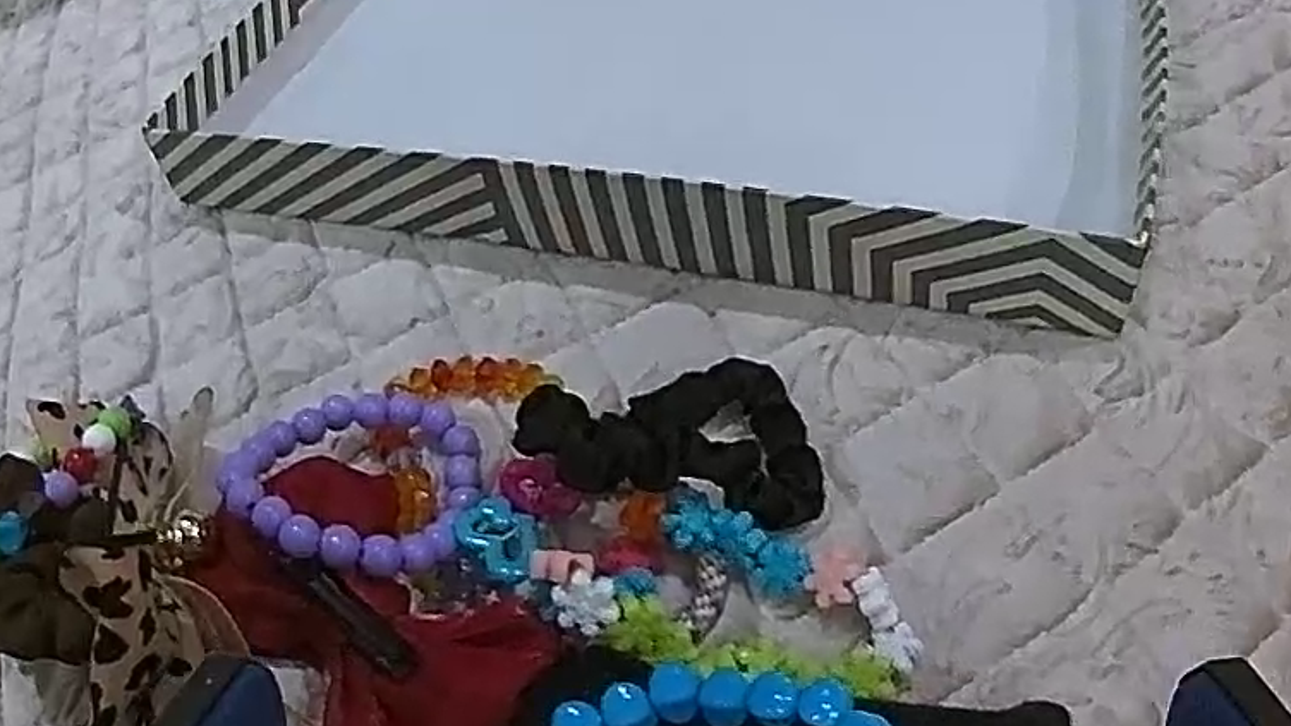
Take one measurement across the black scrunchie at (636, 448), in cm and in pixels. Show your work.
Real size: about 6.8 cm
Opposite edges: (525, 400), (816, 455)
Size in pixels = sqrt((816 - 525)^2 + (455 - 400)^2) = 296 px
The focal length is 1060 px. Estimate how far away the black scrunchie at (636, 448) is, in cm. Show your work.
Depth = focal length * real size / size in pixels = 1060 * 6.8 / 296 = 24.4 cm
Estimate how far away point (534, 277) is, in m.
0.31
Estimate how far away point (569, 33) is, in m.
0.40
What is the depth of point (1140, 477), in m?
0.24
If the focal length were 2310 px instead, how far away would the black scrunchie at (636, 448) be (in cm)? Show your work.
Depth = focal length * real size / size in pixels = 2310 * 6.8 / 296 = 53.1 cm
